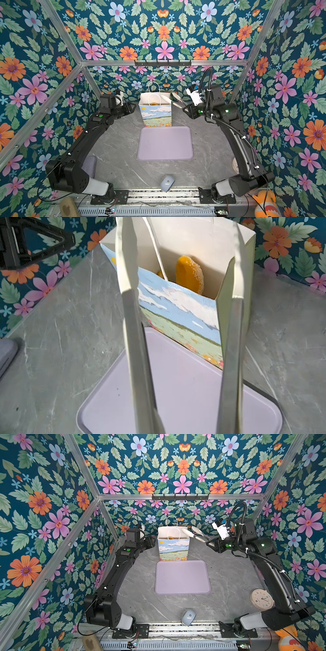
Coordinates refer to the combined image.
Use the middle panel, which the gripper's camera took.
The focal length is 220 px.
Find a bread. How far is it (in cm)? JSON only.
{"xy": [189, 272], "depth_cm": 41.3}
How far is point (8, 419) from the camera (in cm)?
53.8
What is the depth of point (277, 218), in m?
0.49
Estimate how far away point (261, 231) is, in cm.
53.8
